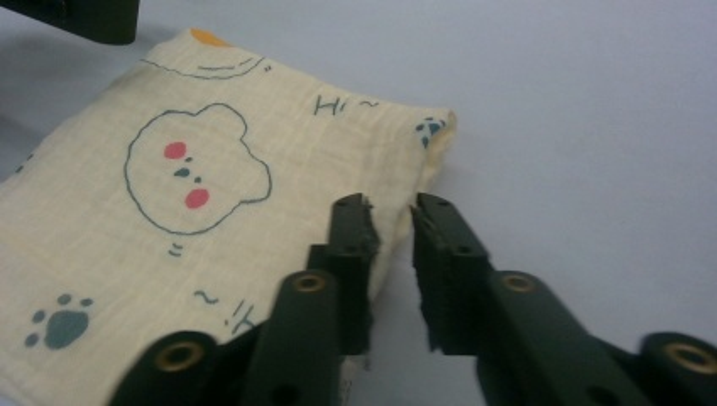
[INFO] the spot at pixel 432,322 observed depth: 3 in
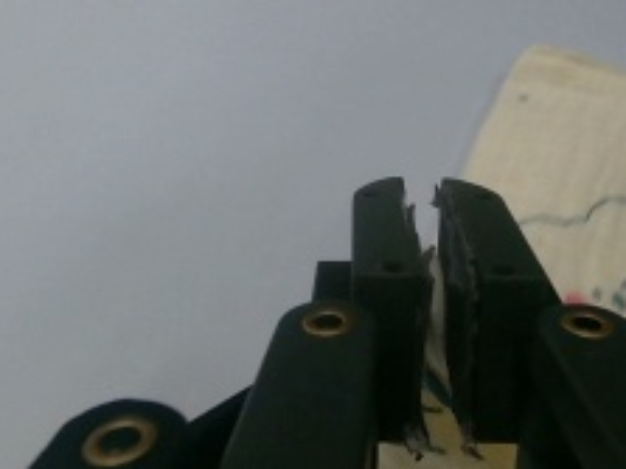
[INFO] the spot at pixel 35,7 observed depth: 10 in
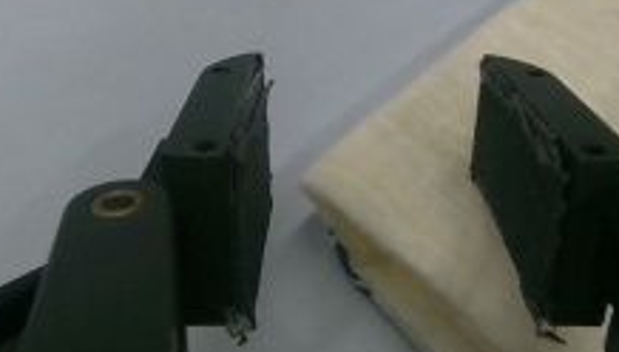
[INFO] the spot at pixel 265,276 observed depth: 5 in
